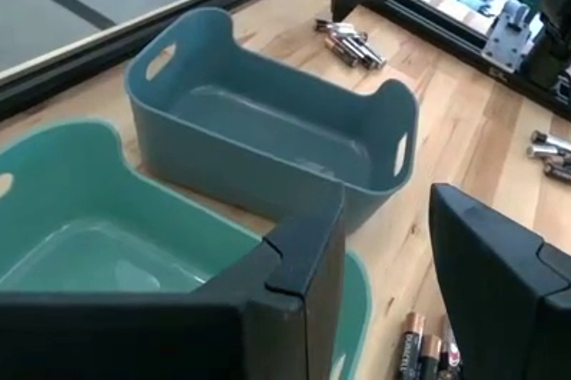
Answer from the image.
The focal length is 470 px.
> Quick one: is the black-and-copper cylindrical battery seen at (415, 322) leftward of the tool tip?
no
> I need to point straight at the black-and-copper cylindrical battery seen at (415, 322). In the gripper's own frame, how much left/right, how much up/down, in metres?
It's 0.037 metres right and 0.182 metres down.
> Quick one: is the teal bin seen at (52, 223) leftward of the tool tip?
yes
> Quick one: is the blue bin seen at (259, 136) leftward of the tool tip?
yes
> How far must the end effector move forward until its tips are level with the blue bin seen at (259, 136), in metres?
0.286 metres forward.
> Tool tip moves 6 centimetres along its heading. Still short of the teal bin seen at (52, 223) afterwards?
yes
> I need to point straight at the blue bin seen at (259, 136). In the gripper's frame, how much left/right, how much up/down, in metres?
The alignment correction needed for the blue bin seen at (259, 136) in the tool frame is 0.089 metres left and 0.092 metres down.
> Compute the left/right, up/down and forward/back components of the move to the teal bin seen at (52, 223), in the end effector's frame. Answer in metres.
You'd move 0.195 metres left, 0.099 metres down and 0.151 metres forward.
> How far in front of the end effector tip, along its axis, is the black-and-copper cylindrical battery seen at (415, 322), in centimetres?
Around 15.9 centimetres forward.
